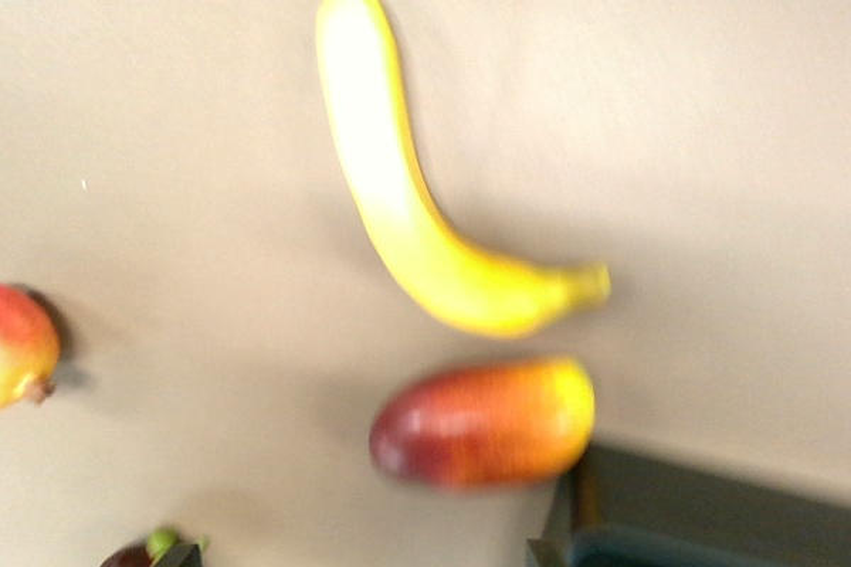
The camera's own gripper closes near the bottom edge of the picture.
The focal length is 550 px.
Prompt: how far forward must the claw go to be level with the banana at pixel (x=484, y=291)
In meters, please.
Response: 0.104 m.

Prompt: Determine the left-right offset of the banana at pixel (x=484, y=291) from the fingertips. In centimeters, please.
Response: 4.9 cm to the right.

